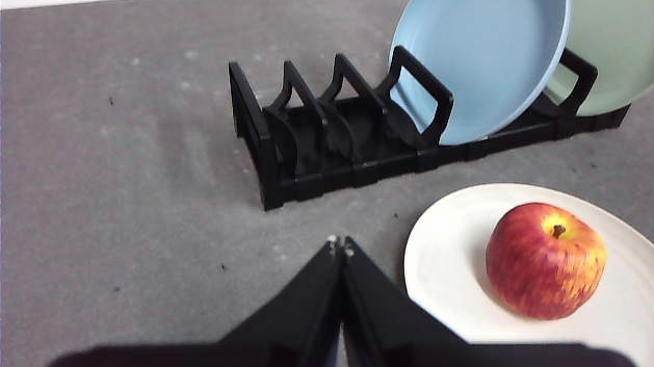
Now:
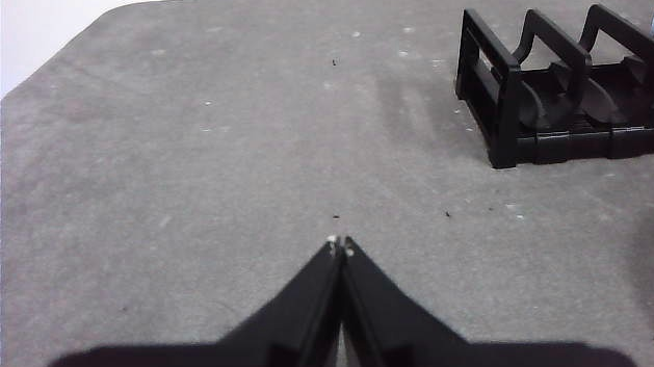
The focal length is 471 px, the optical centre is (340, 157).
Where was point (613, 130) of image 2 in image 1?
[354, 166]
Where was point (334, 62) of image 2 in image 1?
[111, 101]
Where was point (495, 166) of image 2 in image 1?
[265, 209]
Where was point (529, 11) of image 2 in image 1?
[286, 62]
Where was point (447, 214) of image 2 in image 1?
[223, 267]
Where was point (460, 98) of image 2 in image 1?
[238, 136]
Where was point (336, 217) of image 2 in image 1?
[116, 290]
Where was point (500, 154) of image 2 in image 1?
[267, 199]
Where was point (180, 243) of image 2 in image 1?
out of view
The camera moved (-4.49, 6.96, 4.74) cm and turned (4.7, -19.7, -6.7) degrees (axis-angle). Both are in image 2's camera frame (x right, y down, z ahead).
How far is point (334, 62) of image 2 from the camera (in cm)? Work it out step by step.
In image 1: (111, 101)
Lens distortion: small
Corrected for the turn = (111, 101) rotated by (-4.7, 19.7, 6.7) degrees = (294, 129)
Disparity in y = 129 - 62 = 67 px
Pixels from centre = 129 - 157 = -28 px
Depth = (focal length * move down - pixels from centre * move ahead) / disparity = (471 * 6.96 - (-28) * 4.74) / 67 = (3278.16 - (-132.72)) / 67 = 3410.88 / 67 = 50.9 cm
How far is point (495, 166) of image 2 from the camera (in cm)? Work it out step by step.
In image 1: (265, 209)
Lens distortion: small
Corrected for the turn = (265, 209) rotated by (-4.7, 19.7, 6.7) degrees = (420, 249)
Disparity in y = 249 - 166 = 83 px
Pixels from centre = 249 - 157 = 92 px
Depth = (focal length * move down - pixels from centre * move ahead) / disparity = (471 * 6.96 - 92 * 4.74) / 83 = (3278.16 - 436.08) / 83 = 2842.08 / 83 = 34.2 cm
